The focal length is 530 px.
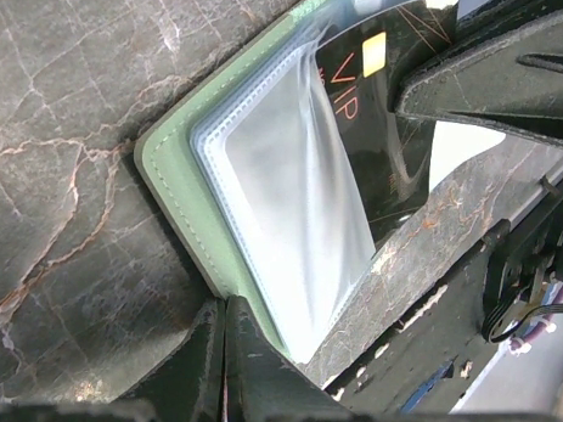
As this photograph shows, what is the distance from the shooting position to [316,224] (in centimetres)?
15.7

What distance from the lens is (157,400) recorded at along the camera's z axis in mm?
76

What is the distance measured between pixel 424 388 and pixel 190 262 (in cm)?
20.9

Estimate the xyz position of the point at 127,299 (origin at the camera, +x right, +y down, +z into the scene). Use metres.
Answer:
(-0.038, 0.022, 0.125)

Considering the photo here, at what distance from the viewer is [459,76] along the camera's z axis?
16.5cm

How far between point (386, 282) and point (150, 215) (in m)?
0.133

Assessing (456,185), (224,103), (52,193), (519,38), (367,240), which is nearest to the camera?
(52,193)

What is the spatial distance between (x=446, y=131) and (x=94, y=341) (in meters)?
0.149

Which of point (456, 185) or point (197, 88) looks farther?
point (456, 185)

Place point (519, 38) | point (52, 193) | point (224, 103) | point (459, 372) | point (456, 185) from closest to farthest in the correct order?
point (52, 193)
point (224, 103)
point (519, 38)
point (456, 185)
point (459, 372)

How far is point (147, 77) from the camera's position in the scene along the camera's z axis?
11.3 cm

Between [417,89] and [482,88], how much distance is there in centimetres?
2.0

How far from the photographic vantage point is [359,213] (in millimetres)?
178

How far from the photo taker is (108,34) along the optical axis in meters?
0.104

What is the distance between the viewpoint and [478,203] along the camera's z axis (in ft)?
0.935

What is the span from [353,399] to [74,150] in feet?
0.598

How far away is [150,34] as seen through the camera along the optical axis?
0.111 meters

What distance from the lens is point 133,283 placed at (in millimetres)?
125

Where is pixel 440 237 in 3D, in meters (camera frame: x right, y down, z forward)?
(0.075, 0.013, 0.259)

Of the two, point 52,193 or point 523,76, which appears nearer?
point 52,193

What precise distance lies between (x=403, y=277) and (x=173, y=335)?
0.131 m

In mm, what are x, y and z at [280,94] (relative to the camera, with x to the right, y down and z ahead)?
(-1, -29, 134)

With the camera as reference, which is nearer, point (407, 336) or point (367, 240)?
point (367, 240)
